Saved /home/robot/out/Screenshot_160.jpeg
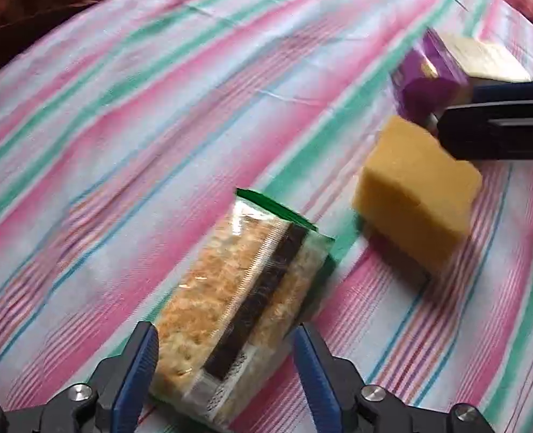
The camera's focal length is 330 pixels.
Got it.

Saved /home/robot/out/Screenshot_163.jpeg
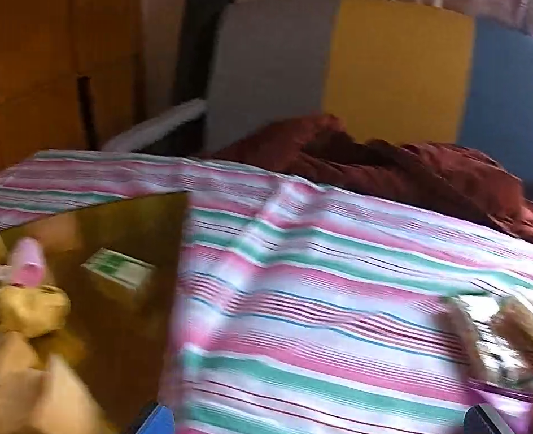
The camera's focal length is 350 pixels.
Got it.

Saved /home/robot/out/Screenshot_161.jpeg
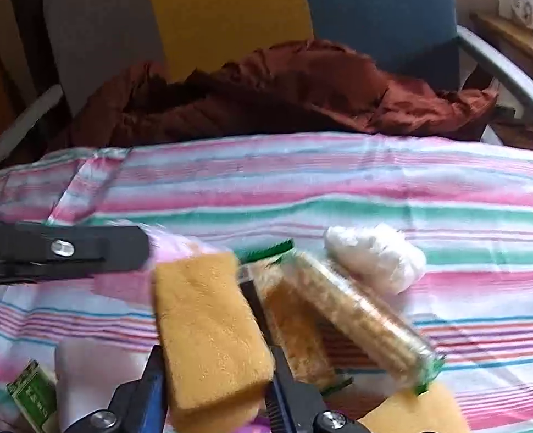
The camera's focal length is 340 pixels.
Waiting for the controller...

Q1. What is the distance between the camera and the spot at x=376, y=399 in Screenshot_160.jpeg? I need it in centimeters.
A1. About 7.2 centimetres

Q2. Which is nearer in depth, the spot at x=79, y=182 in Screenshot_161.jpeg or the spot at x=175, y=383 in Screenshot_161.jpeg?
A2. The spot at x=175, y=383 in Screenshot_161.jpeg

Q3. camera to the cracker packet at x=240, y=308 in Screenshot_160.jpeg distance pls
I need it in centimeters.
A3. About 13.1 centimetres

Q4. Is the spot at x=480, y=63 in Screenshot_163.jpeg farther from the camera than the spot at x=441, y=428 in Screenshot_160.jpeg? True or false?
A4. True

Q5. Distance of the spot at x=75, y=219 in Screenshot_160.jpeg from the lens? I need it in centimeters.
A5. About 16.3 centimetres

